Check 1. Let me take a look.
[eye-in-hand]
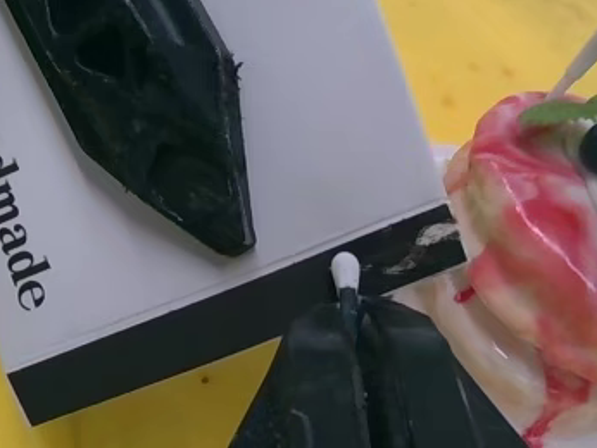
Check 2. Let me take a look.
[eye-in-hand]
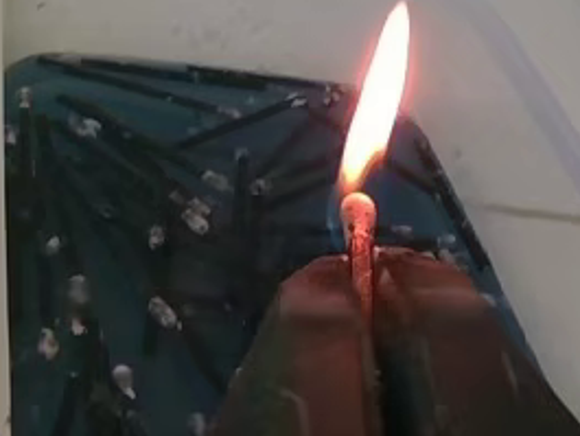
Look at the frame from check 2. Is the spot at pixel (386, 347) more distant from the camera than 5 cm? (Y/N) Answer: Y
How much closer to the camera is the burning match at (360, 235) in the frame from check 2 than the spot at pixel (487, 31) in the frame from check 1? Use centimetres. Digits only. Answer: 22.6
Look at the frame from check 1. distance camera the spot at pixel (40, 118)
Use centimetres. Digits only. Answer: 11.6
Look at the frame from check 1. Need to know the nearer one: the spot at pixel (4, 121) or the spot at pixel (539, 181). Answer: spot at pixel (4, 121)
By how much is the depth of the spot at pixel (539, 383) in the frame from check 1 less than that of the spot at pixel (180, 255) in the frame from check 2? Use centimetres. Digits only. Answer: 3.3
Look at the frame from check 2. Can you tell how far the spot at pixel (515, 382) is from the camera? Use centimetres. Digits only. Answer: 6.9
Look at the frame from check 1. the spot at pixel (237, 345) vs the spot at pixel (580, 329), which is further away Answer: spot at pixel (580, 329)
